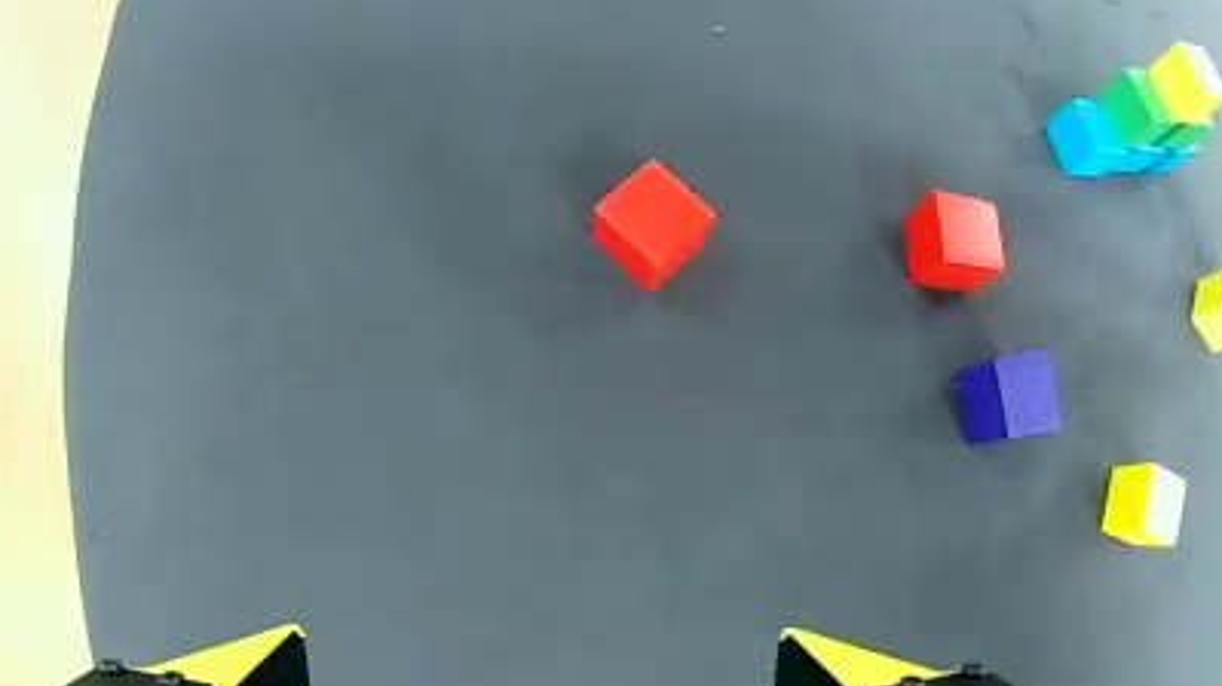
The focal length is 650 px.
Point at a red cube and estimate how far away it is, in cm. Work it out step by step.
Pixel: (647, 222)
Edges: (617, 188), (687, 258)
Apparent span = √((687 - 617)² + (258 - 188)²) = 99 px
Physical span ≈ 3.4 cm
Distance from the camera = focal length × physical span / apparent span = 650 × 3.4 / 99 = 22.3 cm
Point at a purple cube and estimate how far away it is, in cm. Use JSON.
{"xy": [1009, 396], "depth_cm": 18.9}
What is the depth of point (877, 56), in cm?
24.4
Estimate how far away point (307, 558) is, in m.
0.229
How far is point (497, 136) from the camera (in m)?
0.248
